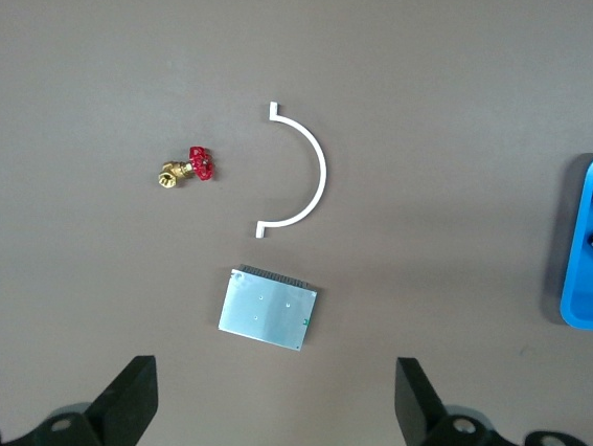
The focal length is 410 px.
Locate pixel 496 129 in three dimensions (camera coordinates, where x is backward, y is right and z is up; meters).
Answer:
(-0.584, 0.291, 0.136)

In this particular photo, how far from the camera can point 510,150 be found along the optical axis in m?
0.587

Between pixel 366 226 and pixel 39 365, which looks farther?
pixel 39 365

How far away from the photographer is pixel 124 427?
0.407ft

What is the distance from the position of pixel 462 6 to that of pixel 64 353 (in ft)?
2.675

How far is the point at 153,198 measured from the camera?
2.055 ft

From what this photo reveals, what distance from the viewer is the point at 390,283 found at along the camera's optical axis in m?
0.626

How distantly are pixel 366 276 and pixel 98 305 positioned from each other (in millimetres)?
433

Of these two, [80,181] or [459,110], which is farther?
[80,181]

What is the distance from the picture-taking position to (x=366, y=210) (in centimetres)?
61.2

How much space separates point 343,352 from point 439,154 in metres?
0.341

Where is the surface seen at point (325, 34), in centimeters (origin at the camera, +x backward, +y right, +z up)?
(-57.6, 4.2, 26.9)

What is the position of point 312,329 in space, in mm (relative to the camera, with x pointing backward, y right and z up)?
(-644, 25, -169)

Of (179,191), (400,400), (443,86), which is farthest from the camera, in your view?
(179,191)

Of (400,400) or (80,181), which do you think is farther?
(80,181)

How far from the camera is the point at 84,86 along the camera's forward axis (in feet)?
1.981

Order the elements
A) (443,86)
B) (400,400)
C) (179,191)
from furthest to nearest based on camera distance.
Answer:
(179,191), (443,86), (400,400)

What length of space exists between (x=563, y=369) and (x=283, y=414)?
456 mm

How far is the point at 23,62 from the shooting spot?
0.603m

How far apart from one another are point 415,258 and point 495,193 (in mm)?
151

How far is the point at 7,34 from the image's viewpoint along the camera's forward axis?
1.960 ft

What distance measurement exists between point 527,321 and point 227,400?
0.500m

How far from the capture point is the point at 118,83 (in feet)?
1.971
